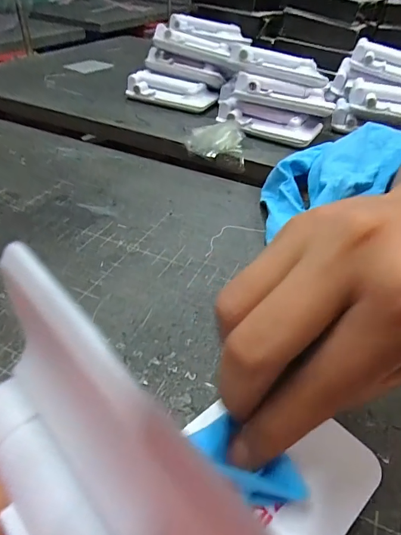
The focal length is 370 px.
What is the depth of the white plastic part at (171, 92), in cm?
45.0
